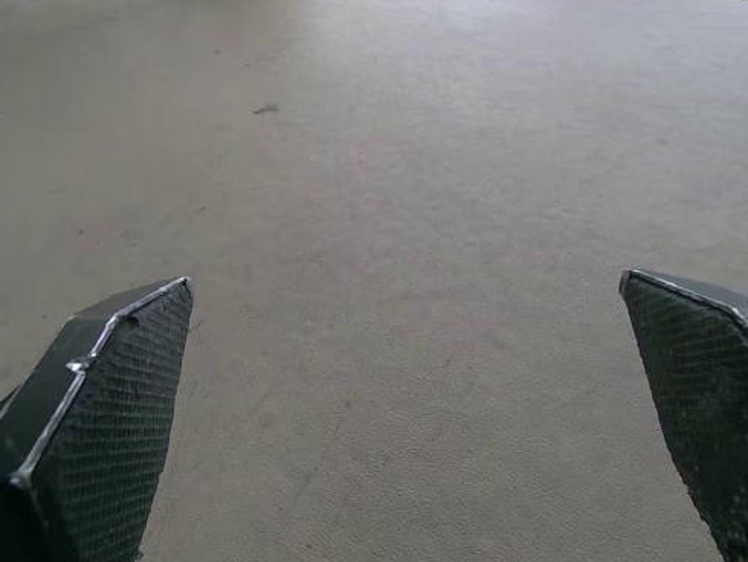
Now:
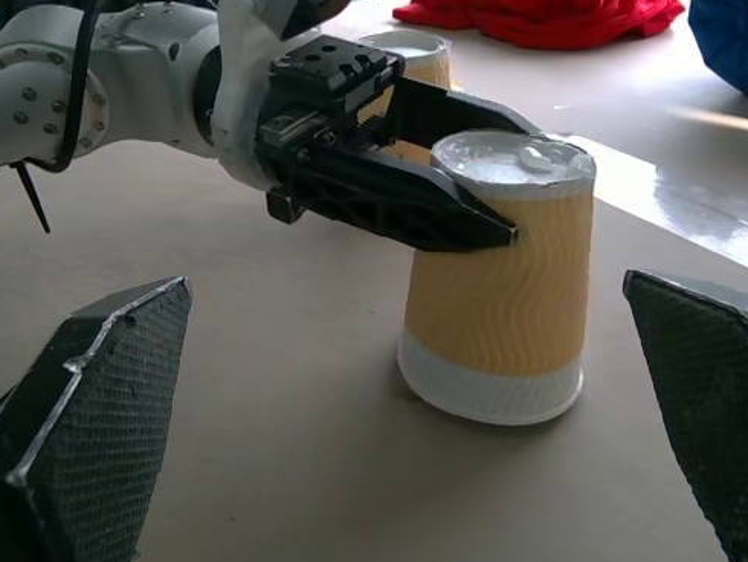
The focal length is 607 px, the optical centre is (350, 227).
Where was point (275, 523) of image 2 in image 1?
[127, 229]
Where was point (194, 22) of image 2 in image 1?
out of view
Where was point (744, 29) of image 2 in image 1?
out of view
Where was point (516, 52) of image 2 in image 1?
out of view
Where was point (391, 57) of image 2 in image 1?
out of view
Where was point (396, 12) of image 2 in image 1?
out of view
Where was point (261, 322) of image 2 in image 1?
[111, 79]
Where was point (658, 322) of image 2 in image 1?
on the gripper
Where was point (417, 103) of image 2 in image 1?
out of view
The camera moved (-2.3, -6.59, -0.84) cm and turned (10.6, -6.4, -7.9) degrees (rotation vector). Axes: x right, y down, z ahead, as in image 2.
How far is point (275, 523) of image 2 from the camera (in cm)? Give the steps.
Same point in image 1: (127, 229)
Lens distortion: small
Corrected for the turn = (127, 229) rotated by (-10.6, 6.4, 7.9) degrees = (193, 315)
Disparity in y = 315 - 523 = -208 px
Pixels from centre = 315 - 227 = 88 px
Depth = (focal length * move down - pixels from centre * move ahead) / disparity = (607 * (-6.59) - 88 * (-0.84)) / (-208) = (-4000.13 - (-73.92)) / (-208) = -3926.21 / (-208) = 18.9 cm
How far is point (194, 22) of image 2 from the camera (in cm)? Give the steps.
Same point in image 1: out of view, so can't triangulate
Depth by eye ≈ 25.1 cm
